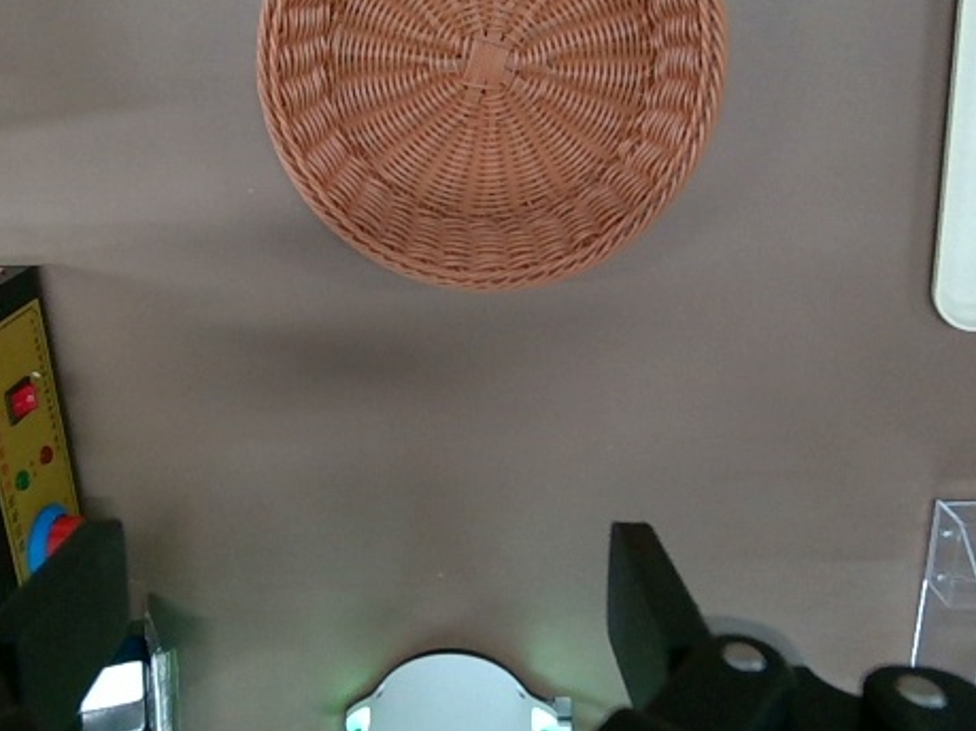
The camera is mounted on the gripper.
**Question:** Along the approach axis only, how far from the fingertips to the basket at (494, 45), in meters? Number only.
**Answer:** 0.414

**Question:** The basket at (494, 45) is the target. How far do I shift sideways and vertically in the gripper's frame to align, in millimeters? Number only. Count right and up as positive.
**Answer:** (+54, +136)

